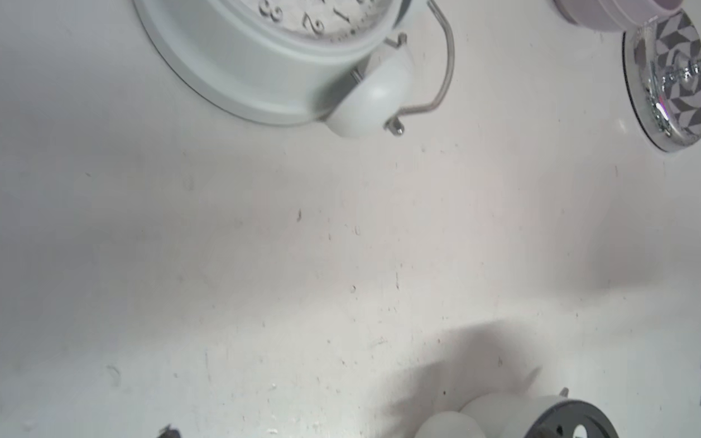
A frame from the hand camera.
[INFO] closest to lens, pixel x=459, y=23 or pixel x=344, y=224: pixel x=344, y=224
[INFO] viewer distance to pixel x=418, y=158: 0.246 m
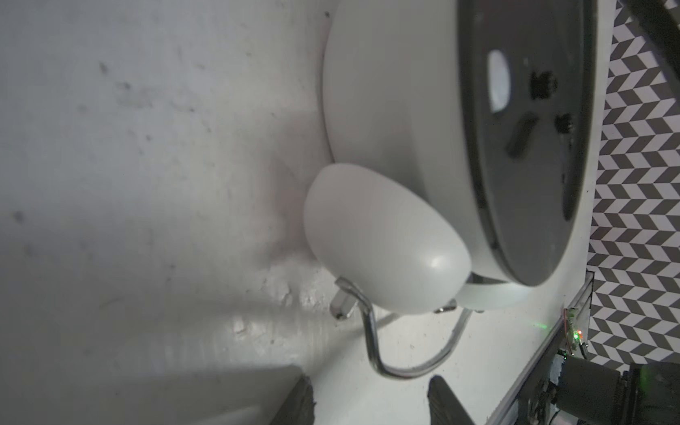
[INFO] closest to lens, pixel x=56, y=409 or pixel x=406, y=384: pixel x=56, y=409
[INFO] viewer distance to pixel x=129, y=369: 0.063 m
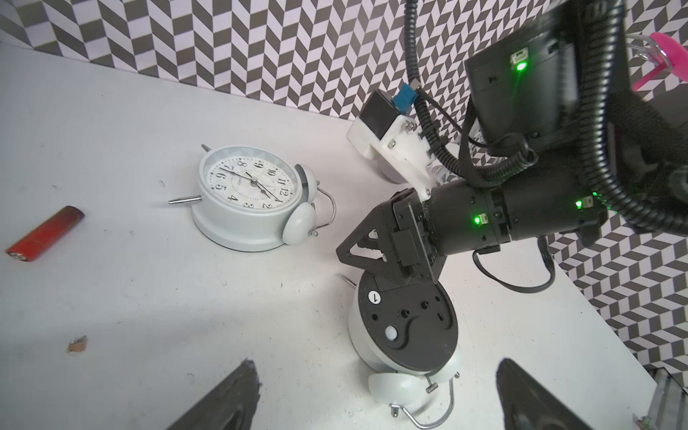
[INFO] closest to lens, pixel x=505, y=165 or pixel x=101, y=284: pixel x=505, y=165
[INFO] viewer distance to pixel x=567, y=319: 0.450 m
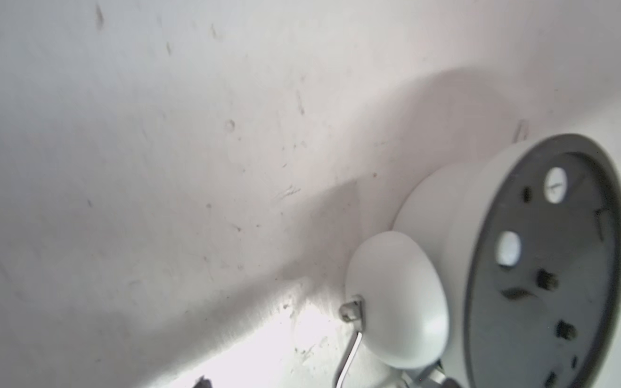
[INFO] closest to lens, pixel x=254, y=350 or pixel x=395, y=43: pixel x=254, y=350
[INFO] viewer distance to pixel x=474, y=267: 0.114 m
